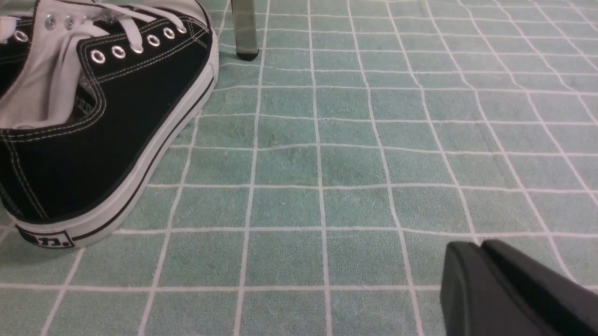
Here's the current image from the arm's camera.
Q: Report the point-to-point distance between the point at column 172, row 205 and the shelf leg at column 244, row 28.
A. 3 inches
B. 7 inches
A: B
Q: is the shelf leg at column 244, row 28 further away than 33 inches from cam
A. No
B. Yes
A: A
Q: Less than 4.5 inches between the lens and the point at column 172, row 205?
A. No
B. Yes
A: A
